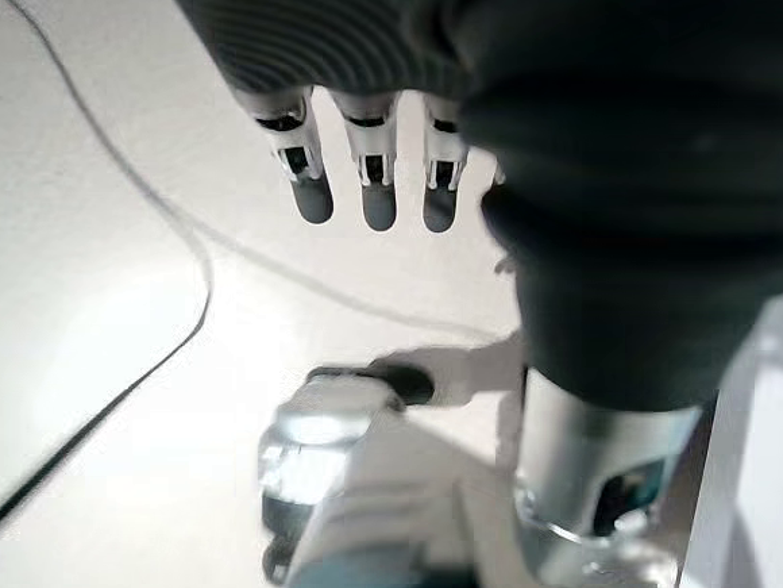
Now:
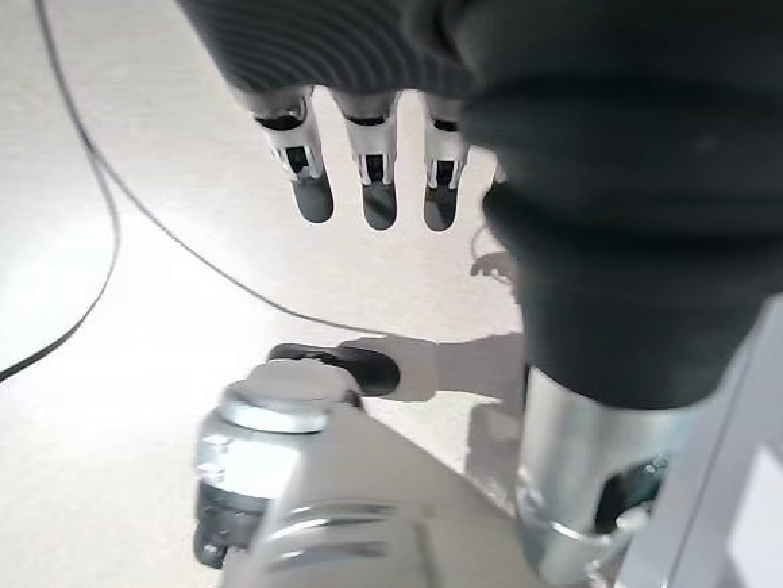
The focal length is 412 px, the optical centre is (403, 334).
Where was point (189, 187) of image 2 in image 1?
[216, 234]
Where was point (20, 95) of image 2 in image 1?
[58, 173]
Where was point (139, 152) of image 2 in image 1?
[168, 208]
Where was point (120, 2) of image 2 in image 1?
[135, 76]
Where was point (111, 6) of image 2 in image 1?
[127, 81]
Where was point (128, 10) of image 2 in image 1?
[143, 82]
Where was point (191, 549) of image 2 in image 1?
[259, 568]
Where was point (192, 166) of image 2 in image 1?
[216, 215]
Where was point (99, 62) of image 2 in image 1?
[123, 134]
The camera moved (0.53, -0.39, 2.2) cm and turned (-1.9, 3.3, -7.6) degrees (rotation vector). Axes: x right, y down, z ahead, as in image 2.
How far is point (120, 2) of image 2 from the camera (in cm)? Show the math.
In image 1: (135, 76)
Lens distortion: too large to triangulate
Estimated depth: about 59.9 cm
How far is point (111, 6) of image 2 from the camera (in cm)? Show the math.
In image 1: (127, 81)
Lens distortion: too large to triangulate
Estimated depth: about 59.7 cm
